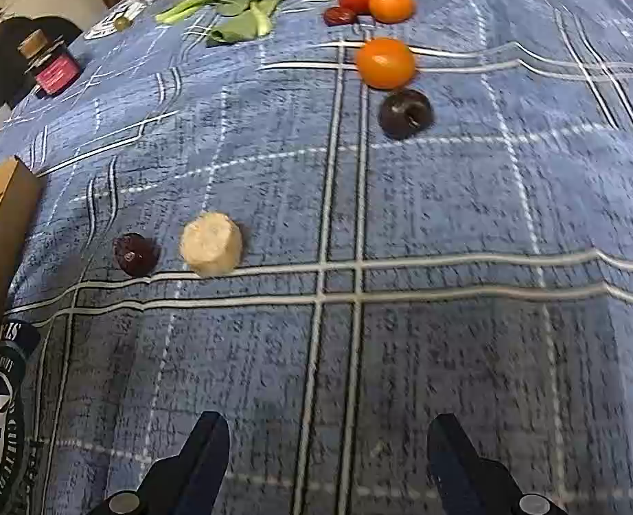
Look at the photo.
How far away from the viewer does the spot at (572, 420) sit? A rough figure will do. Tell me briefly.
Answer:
Depth: 11 centimeters.
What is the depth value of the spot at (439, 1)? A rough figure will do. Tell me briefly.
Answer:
The camera is 26 centimeters from the spot at (439, 1).
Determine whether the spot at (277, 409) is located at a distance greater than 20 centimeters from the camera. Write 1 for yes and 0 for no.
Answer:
0
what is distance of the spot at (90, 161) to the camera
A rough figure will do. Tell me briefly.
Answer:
Maybe 29 centimeters.
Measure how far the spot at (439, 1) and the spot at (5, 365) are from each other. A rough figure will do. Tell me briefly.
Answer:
It's about 38 centimeters.
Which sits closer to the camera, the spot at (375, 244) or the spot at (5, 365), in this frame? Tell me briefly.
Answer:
It looks like the spot at (375, 244) is nearer.
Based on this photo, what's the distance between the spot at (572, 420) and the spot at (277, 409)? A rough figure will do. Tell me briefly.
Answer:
About 10 centimeters, straight-line.
